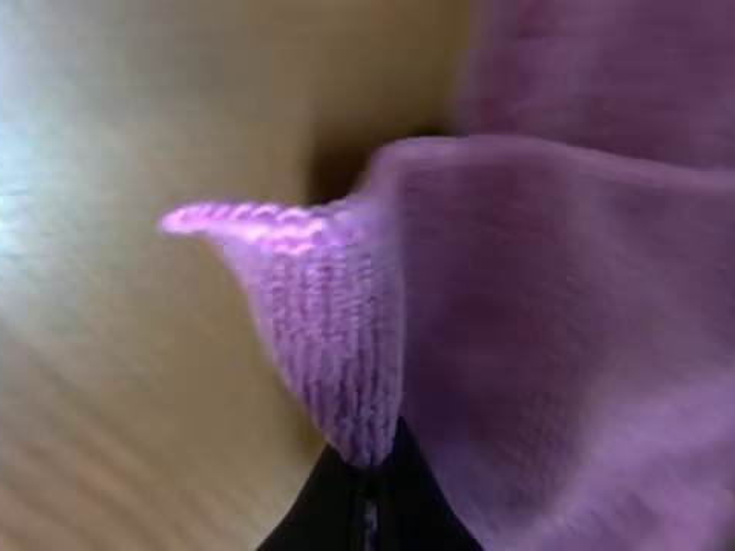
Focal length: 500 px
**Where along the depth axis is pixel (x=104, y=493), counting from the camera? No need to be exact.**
12 centimeters

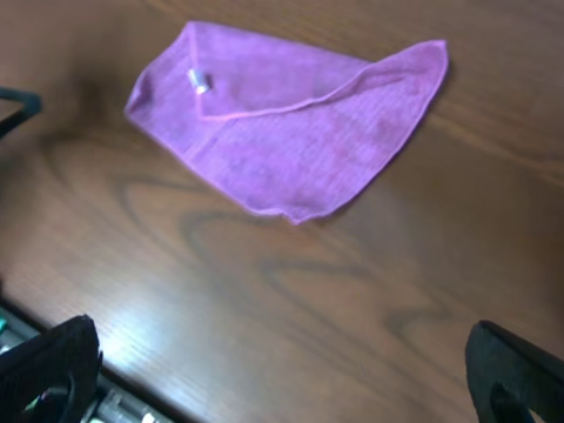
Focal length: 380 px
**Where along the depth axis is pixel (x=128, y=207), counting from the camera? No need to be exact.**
42 centimeters

